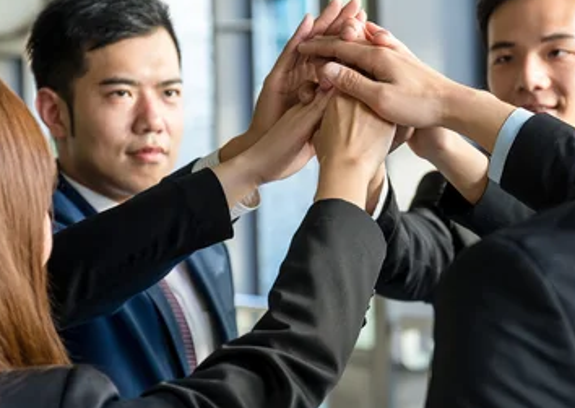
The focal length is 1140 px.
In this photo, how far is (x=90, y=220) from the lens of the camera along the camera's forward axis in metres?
1.70

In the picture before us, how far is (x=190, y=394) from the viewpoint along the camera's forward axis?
115cm

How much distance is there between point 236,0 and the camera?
7997 mm

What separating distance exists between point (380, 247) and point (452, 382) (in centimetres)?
36

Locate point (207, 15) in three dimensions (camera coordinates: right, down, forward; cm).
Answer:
(-59, -137, 836)

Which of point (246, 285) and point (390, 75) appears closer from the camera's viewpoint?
point (390, 75)

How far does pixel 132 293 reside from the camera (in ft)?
5.50

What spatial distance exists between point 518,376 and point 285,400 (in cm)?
32

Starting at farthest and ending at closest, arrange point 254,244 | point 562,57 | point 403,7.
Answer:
1. point 254,244
2. point 403,7
3. point 562,57

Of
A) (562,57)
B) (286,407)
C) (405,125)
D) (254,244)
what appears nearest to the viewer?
(286,407)

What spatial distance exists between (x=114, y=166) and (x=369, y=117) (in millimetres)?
735

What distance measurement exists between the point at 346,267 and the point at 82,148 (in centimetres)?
101

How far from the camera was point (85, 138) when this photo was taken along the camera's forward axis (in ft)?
7.06

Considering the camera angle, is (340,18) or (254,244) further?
(254,244)

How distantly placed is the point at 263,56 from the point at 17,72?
10.1 meters

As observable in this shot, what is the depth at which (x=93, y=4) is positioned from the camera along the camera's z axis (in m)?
2.16

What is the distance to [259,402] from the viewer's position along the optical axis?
1.18 meters

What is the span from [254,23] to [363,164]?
668 cm

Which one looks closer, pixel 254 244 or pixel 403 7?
pixel 403 7

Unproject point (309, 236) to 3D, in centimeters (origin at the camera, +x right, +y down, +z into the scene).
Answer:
(2, 4, 129)

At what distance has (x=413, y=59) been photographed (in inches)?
64.1

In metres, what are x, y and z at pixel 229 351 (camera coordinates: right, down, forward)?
(-0.06, 0.16, 1.23)

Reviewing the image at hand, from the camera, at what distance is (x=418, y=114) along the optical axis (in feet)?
5.10
